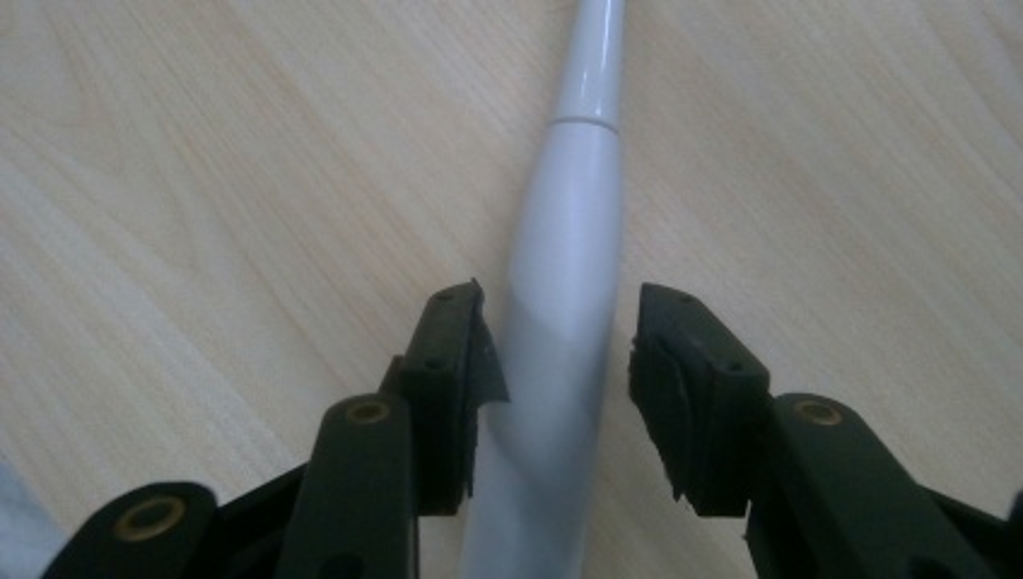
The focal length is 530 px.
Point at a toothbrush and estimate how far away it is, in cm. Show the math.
Location: (539, 430)
Opposite edges: (511, 284), (613, 299)
Size in the image = √((613 - 511)² + (299 - 284)²) = 103 px
Actual size ≈ 1.9 cm
Depth = focal length × actual size / size in the image = 530 × 1.9 / 103 = 9.8 cm
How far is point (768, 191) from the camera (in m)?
0.13
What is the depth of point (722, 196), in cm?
13.3
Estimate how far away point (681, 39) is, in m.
0.14
